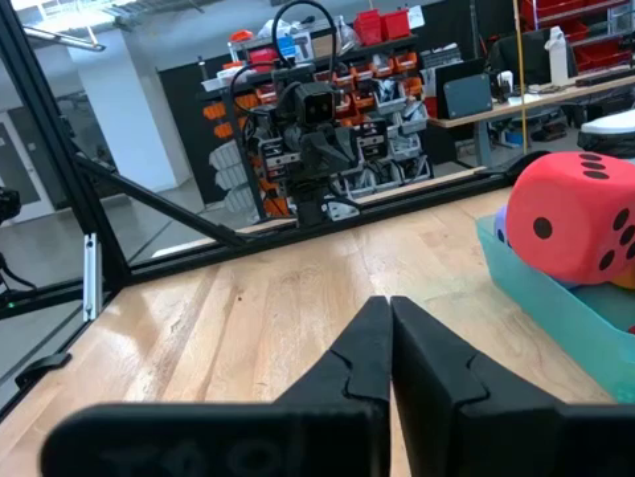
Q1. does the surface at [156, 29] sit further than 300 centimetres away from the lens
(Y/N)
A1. Y

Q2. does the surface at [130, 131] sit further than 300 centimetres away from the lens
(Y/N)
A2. Y

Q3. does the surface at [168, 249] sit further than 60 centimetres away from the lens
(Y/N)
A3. Y

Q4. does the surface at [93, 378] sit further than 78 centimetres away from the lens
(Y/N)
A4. N

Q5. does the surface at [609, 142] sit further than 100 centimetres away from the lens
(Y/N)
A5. Y

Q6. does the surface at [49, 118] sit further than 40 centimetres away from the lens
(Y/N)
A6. Y

